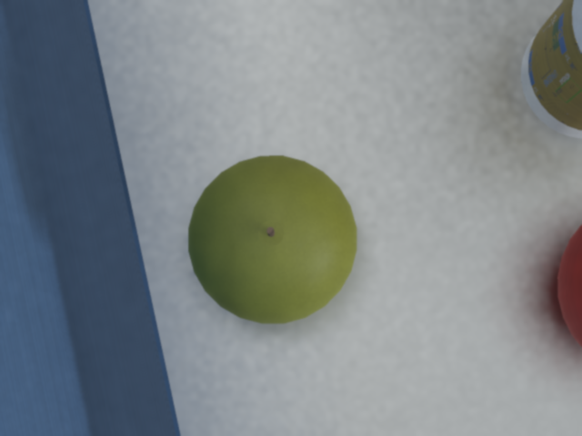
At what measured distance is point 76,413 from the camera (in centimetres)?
44.6

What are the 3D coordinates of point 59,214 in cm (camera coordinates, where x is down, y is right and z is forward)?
(-0.1, -10.1, 50.4)

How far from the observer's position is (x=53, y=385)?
415 mm

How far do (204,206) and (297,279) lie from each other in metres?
0.043

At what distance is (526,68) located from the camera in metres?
0.448

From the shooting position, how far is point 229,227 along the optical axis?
0.398 meters

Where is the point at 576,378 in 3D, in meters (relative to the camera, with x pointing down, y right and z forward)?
(0.062, 0.110, 0.446)

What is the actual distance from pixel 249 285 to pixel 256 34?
0.115 m

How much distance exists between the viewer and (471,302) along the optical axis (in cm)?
44.9

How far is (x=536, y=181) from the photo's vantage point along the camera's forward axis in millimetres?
454

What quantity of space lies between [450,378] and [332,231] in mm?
87

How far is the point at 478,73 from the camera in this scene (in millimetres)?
458

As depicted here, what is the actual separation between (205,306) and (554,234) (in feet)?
0.456

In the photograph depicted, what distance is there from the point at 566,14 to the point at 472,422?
0.528 ft

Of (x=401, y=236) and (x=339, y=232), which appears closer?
(x=339, y=232)

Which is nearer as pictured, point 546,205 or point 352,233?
point 352,233

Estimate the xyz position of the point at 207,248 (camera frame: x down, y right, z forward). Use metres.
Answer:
(0.011, -0.029, 0.403)

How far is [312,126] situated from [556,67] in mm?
101

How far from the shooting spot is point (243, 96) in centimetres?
45.8

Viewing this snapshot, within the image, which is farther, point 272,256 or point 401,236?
point 401,236

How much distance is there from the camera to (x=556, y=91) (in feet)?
1.367
